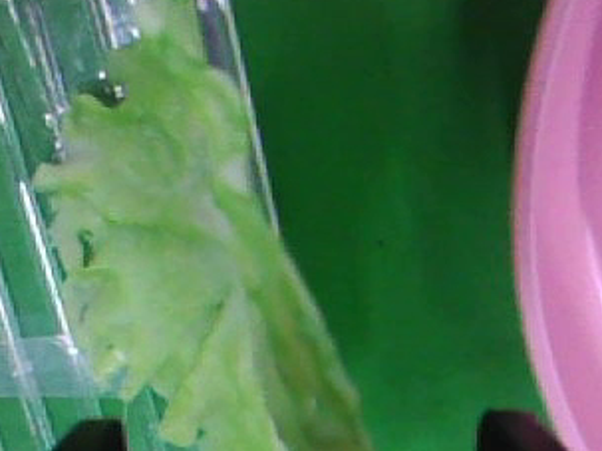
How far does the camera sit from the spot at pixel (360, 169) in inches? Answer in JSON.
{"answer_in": 7.0}
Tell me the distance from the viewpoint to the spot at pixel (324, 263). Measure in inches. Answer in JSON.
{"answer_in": 7.2}
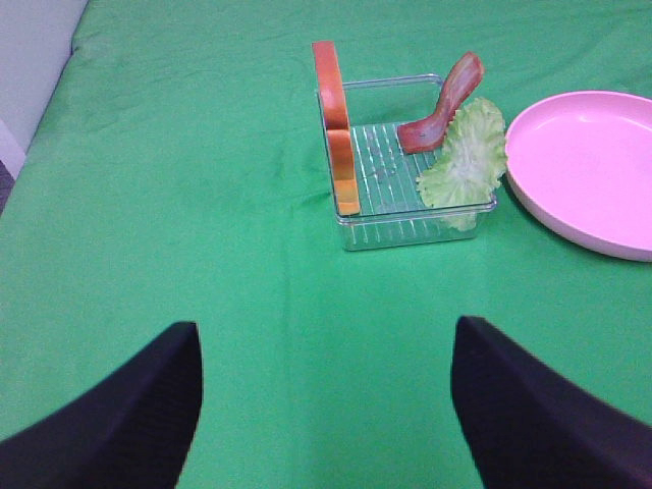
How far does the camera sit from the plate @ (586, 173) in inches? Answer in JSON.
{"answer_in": 19.2}
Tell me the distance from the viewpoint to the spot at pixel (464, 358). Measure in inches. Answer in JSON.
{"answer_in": 4.4}
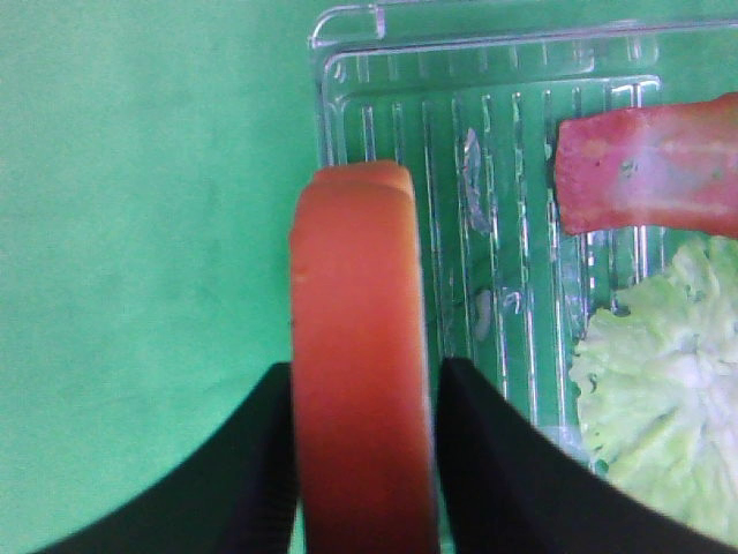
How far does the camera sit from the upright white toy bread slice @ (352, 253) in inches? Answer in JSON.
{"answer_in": 3.4}
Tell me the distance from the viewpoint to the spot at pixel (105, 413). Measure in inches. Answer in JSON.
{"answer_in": 8.4}
